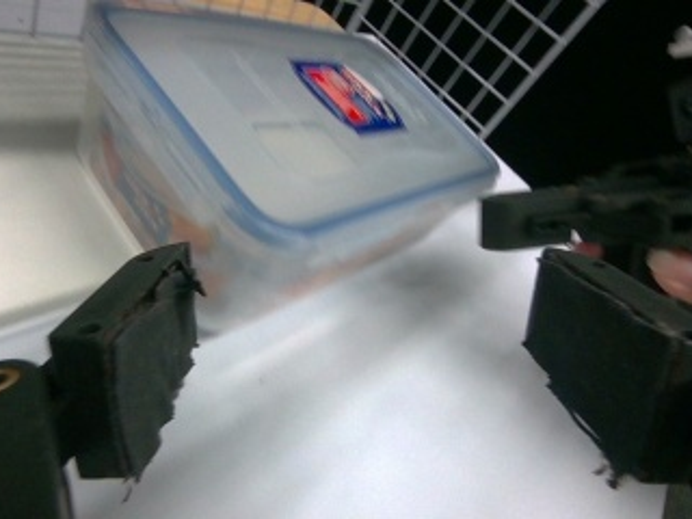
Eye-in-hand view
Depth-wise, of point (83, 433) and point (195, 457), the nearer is point (83, 433).
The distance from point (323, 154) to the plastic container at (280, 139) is 0.7 inches.
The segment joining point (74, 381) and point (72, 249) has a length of 5.1 inches.
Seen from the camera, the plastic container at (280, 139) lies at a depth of 6.7 inches.
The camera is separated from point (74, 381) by 2.5 inches.
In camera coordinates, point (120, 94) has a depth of 6.2 inches.
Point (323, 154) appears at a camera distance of 7.0 inches.
